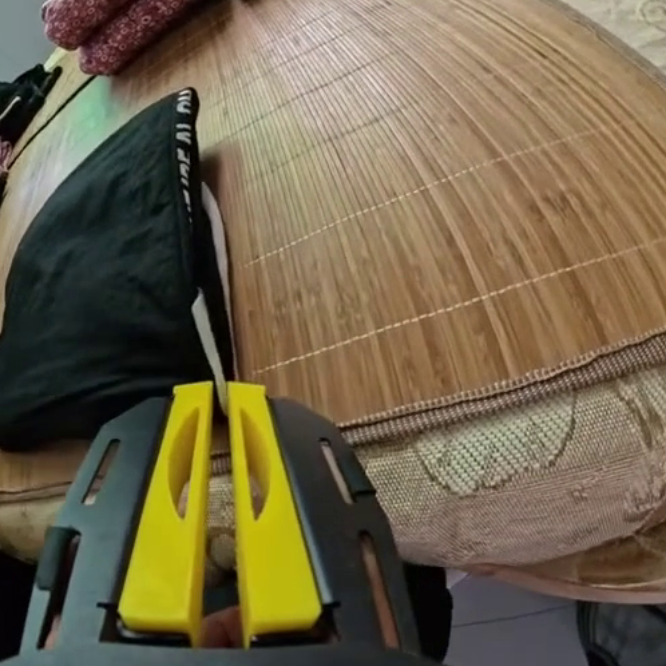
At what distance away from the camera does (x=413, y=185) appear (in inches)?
7.89

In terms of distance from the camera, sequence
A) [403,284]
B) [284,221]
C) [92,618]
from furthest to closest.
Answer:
[284,221] > [403,284] > [92,618]

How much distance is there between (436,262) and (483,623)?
0.70 metres

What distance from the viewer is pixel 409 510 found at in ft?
0.48

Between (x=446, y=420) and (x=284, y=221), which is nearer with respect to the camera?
(x=446, y=420)

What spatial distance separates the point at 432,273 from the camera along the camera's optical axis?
0.18 metres

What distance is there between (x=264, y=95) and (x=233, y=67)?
0.10 m

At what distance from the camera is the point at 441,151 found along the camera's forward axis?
7.96 inches

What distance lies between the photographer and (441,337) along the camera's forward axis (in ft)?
0.54

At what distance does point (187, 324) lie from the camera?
187mm

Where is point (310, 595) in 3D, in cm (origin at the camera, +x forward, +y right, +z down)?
(5.7, -0.1, 4.7)

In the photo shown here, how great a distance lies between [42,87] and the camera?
2.358ft

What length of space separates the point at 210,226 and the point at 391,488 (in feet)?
0.61

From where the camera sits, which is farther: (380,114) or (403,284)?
(380,114)

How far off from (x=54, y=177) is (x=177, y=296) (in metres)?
0.47

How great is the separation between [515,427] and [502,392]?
1.4cm

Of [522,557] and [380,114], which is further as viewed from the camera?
[380,114]

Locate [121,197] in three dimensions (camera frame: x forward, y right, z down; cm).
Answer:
(23.6, -14.5, -10.5)

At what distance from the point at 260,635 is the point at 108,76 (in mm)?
783

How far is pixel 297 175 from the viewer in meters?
0.23

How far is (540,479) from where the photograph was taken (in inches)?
5.31

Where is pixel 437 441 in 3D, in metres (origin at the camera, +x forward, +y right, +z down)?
(0.150, 0.045, 0.042)

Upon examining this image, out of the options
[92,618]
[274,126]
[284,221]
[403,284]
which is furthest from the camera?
[274,126]
